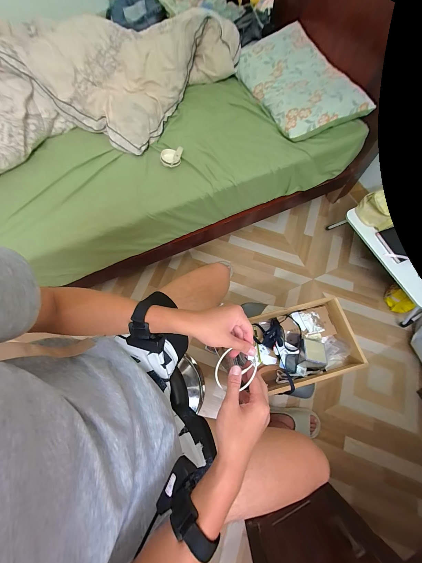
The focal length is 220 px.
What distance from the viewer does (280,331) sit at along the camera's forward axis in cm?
81.7

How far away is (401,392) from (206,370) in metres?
1.021

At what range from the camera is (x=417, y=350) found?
1.132 meters

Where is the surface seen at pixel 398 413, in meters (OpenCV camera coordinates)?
(0.933, 0.657, 1.073)

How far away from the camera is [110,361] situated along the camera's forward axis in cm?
44.5

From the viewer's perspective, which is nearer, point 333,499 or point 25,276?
point 25,276

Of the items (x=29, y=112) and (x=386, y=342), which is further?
(x=386, y=342)

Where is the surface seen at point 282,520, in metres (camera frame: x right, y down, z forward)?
(0.250, 0.830, 0.748)

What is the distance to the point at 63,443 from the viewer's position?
0.253 metres

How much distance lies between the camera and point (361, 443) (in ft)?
3.546

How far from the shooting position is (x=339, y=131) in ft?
3.230

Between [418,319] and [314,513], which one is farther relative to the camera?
[418,319]

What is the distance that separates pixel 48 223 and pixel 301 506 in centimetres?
142.2

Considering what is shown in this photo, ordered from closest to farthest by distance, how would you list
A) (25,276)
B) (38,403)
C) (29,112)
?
(38,403)
(25,276)
(29,112)

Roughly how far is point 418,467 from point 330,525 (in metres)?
0.731

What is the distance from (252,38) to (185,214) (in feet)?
3.678

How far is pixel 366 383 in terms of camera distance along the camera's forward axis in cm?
113.2

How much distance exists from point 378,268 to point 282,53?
1.291 meters

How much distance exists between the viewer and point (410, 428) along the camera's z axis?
41.44 inches

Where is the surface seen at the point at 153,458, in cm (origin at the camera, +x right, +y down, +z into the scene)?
(-10.0, 30.5, 37.2)

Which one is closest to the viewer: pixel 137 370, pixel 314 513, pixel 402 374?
pixel 137 370

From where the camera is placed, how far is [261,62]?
3.514ft

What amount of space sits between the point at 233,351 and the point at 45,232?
2.860ft
